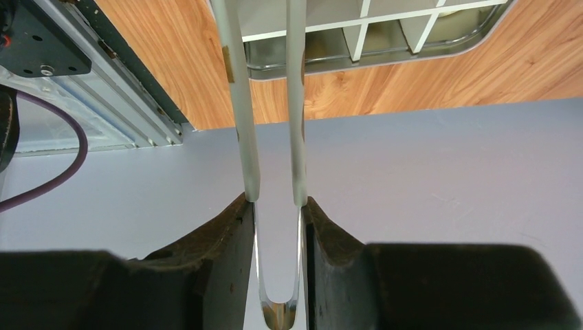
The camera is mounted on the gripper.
What is the distance between the camera and the spot at column 474, row 185? Answer: Approximately 18.1in.
Quick one: how much further out is the spot at column 25, row 133 than the spot at column 489, row 23? Answer: Approximately 7.9in.
Of the spot at column 165, row 54 and the spot at column 179, row 241, which has the smaller depth? Answer: The spot at column 179, row 241.
